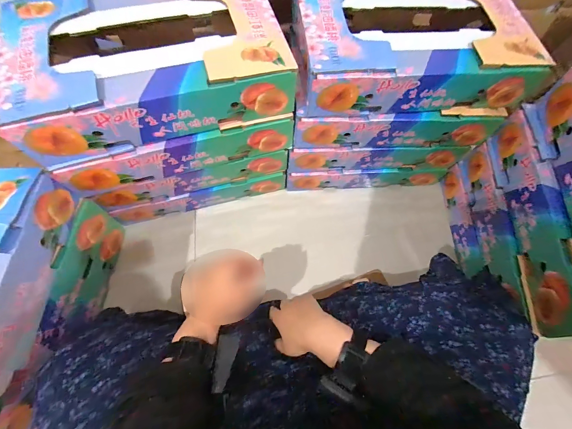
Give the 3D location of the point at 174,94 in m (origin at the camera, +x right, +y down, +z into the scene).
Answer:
(-0.153, -0.166, 0.399)

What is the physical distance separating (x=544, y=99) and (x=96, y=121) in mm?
733

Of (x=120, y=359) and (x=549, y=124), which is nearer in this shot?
(x=120, y=359)

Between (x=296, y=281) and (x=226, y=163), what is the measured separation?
0.308 meters

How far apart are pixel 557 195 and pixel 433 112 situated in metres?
0.236

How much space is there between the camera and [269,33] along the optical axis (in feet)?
1.431

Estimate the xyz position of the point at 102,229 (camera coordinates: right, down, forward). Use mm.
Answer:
(-361, 27, 591)

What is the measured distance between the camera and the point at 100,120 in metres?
0.402

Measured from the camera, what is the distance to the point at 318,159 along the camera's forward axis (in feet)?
2.025

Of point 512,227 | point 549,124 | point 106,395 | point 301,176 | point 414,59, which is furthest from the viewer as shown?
point 301,176

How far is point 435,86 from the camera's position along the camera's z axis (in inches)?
17.71

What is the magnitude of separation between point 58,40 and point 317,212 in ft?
1.993

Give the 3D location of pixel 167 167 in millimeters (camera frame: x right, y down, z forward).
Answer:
(-213, -86, 528)

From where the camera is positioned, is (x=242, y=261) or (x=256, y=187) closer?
(x=242, y=261)

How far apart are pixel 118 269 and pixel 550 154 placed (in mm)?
875

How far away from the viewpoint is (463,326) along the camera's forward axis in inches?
15.14

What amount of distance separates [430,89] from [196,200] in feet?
1.746

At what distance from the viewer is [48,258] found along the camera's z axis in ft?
1.520

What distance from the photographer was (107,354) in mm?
411

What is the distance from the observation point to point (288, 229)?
29.35 inches

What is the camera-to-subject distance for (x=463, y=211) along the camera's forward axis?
662 mm

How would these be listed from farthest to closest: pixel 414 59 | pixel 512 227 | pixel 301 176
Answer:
pixel 301 176
pixel 512 227
pixel 414 59
